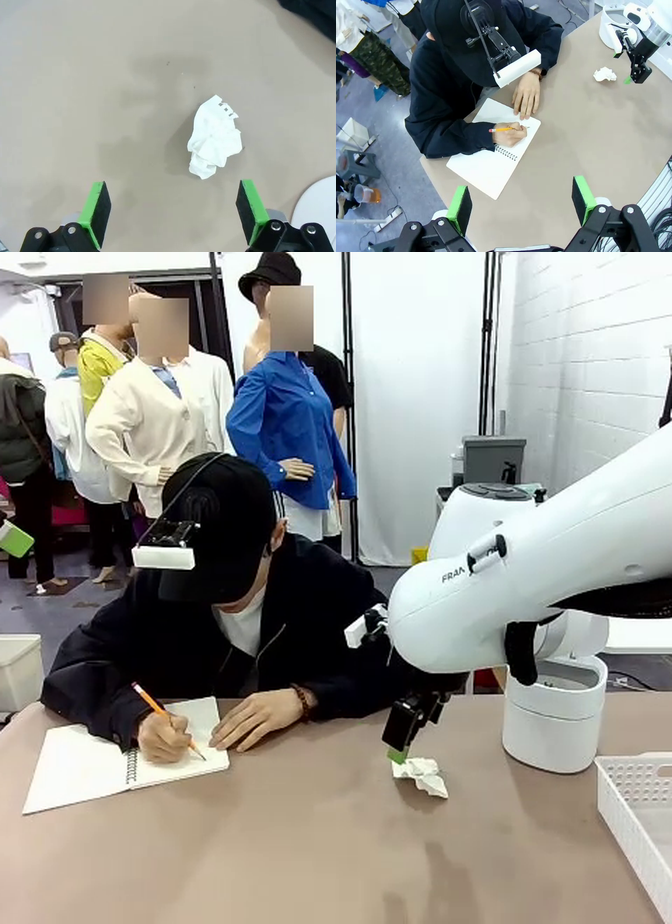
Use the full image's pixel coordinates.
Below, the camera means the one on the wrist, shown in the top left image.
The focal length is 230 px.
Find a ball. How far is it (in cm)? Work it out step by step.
Pixel: (213, 140)
Opposite edges: (191, 156), (235, 113)
Size in the image = sqrt((235 - 191)^2 + (156 - 113)^2) = 62 px
Actual size ≈ 6.5 cm
Distance = focal length * actual size / size in the image = 230 * 6.5 / 62 = 24.1 cm
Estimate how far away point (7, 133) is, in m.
0.218
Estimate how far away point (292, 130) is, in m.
0.259
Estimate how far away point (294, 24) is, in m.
0.237
